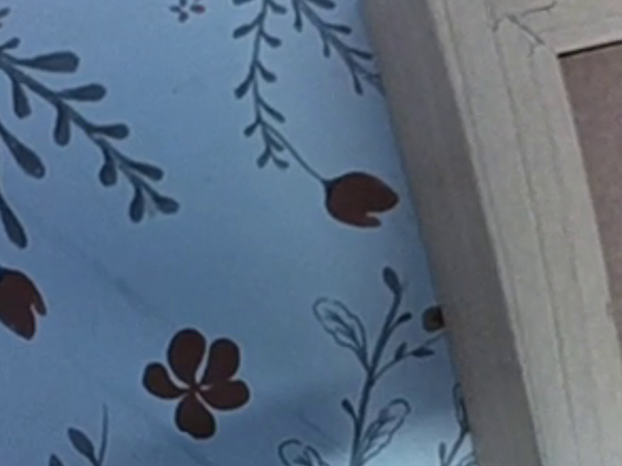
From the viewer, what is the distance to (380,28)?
0.112m

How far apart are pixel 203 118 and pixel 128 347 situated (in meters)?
0.038

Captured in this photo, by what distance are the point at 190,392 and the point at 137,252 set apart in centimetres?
2.4

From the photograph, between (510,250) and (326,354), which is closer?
(510,250)

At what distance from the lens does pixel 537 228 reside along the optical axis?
9.9cm

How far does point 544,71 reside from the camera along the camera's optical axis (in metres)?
0.098

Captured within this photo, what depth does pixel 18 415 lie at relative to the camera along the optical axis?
4.18 inches

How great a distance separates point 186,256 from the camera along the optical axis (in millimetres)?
112

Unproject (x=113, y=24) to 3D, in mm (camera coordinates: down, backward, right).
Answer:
(-32, -107, -31)

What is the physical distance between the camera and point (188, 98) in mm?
110

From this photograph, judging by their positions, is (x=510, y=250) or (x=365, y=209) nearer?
(x=510, y=250)

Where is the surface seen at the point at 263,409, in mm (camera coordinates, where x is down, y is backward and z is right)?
(29, -116, -8)

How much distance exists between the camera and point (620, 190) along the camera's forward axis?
106 mm

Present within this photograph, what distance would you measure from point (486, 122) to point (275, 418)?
0.190 feet

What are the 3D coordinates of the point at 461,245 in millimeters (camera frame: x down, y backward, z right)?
(2, -107, 22)

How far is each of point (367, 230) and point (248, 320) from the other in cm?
2.4

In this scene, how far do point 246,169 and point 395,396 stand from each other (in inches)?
1.81

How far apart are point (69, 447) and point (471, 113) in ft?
0.262

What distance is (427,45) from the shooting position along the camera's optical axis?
0.325 feet

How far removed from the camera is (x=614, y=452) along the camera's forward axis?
0.105 metres
